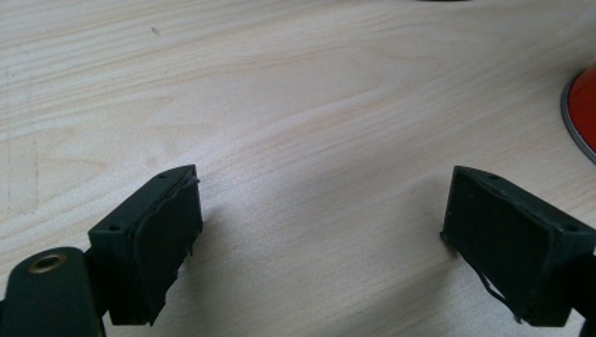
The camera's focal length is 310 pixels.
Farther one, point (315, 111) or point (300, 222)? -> Point (315, 111).
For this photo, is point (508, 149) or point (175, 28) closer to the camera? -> Point (508, 149).
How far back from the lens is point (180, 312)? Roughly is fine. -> 9 cm.
